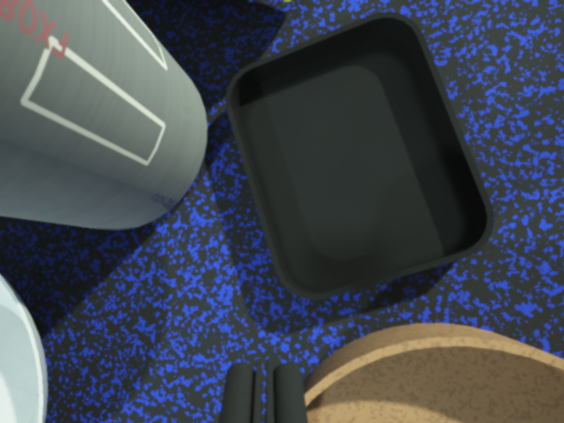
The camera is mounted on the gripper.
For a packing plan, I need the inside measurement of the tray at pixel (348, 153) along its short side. 66 millimeters
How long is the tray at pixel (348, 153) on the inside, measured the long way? 82 millimeters
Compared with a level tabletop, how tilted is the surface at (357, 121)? 0°
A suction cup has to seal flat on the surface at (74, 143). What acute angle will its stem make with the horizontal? 0°
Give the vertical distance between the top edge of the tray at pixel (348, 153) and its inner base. 11 millimeters
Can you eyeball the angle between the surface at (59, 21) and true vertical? 0°
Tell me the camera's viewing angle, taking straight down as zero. 12°
